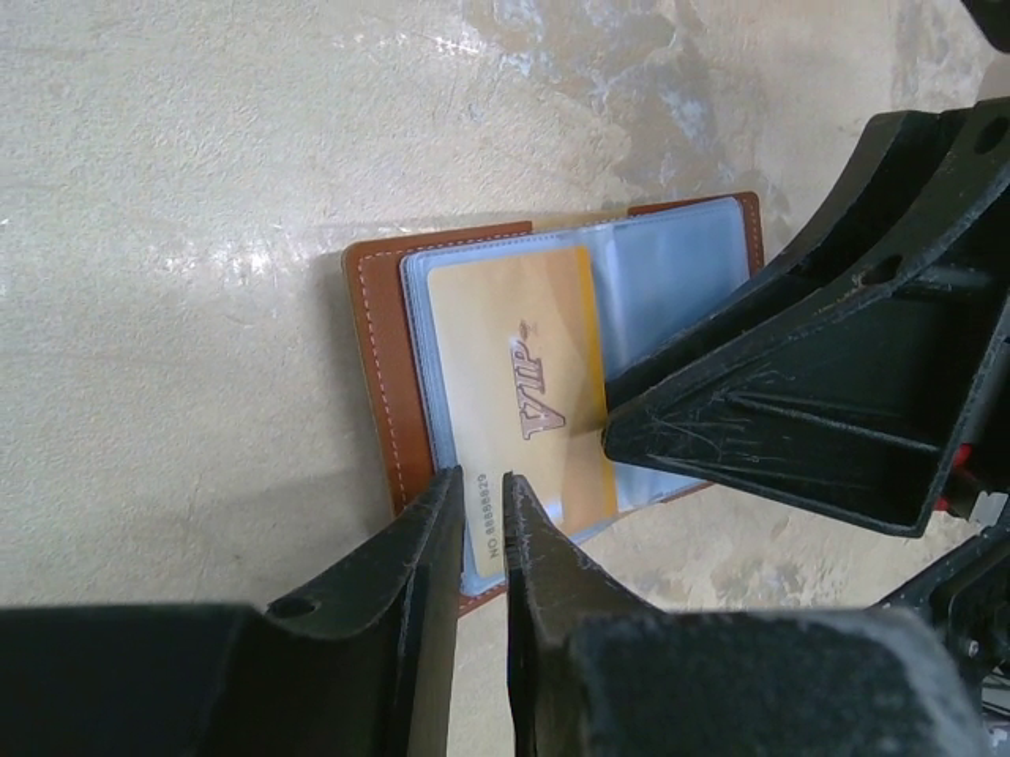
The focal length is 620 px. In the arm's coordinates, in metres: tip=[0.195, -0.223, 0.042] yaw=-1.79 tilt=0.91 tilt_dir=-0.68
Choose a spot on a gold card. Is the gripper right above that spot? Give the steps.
Gold card: at (516, 331)
Going straight down, the gripper lands at: (427, 463)
Error right in the image ≈ 0.016 m
Error up in the image ≈ 0.037 m
Image right, in the arm's axes = (cos(yaw), sin(yaw)) = (cos(-1.79), sin(-1.79)) = (-0.217, -0.976)
Image up, in the arm's axes = (-sin(yaw), cos(yaw)) = (0.976, -0.217)
Move = error right × image right + error up × image up = 0.016 × (-0.217, -0.976) + 0.037 × (0.976, -0.217) = (0.033, -0.024) m
New position = tip + move = (0.195, -0.223) + (0.033, -0.024) = (0.228, -0.247) m
Length of the move = √(0.033² + (-0.024)²) = 0.041 m
Lined up (within 0.02 m)? 0.041 ≥ 0.02, so no
